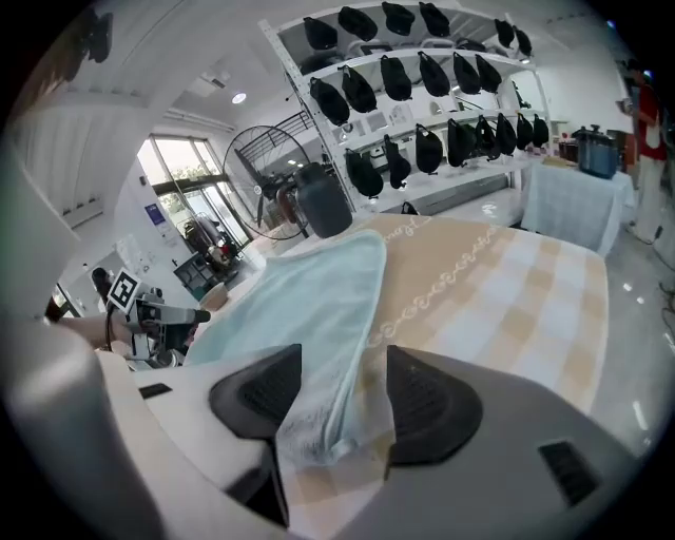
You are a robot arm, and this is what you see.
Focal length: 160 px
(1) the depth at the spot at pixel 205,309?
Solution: 41cm.
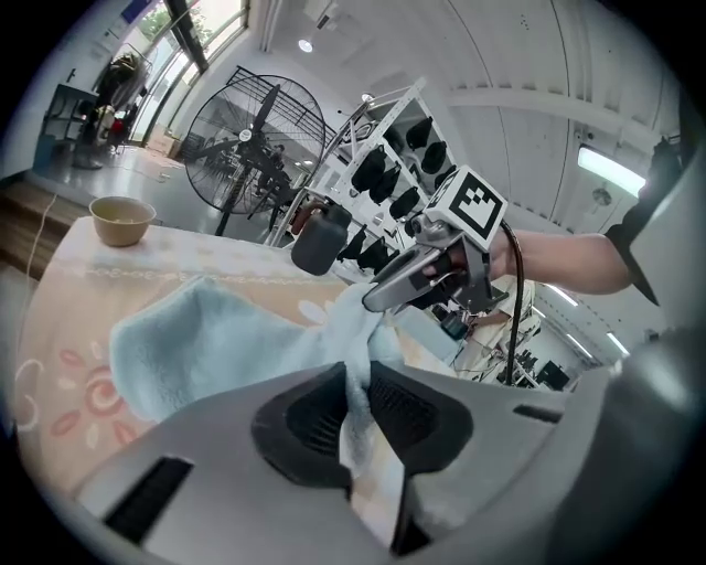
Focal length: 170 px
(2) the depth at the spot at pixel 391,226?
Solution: 452cm.
